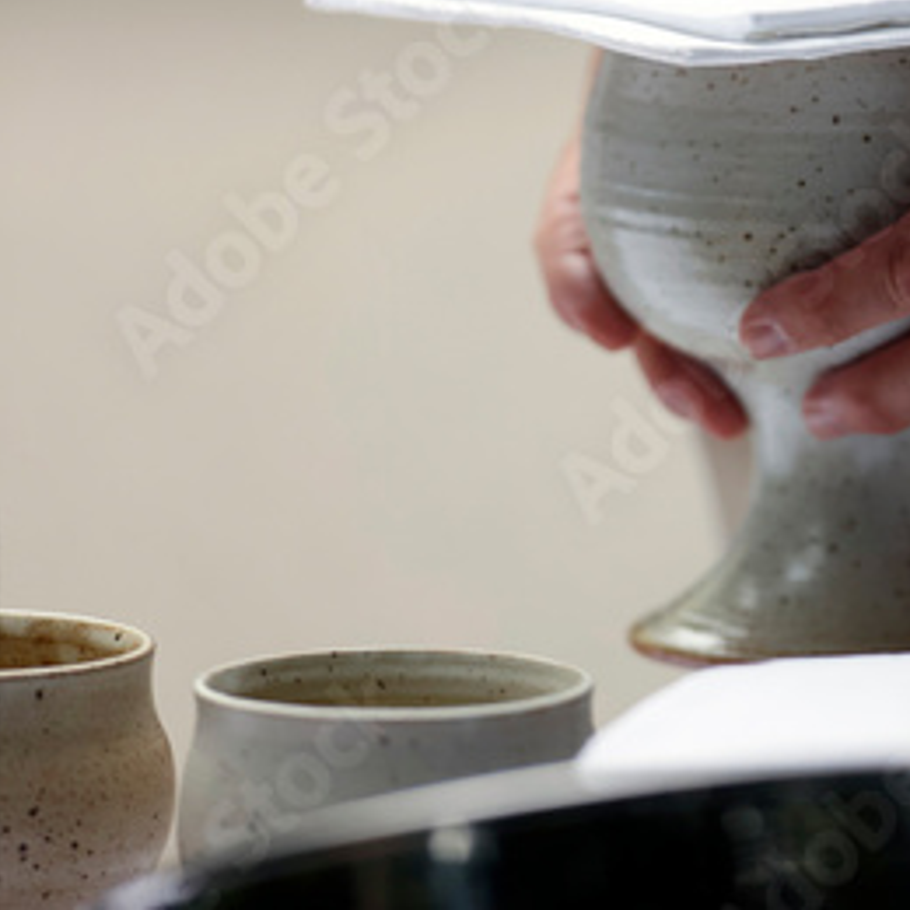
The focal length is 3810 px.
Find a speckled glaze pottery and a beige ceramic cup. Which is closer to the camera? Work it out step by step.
Speckled glaze pottery: at (757, 225), depth ≈ 99.7 cm
Beige ceramic cup: at (362, 736), depth ≈ 80.6 cm
Comparison: 80.6 < 99.7
Answer: beige ceramic cup
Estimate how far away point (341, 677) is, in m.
0.861
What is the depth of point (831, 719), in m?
0.802
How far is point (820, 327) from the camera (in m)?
0.998
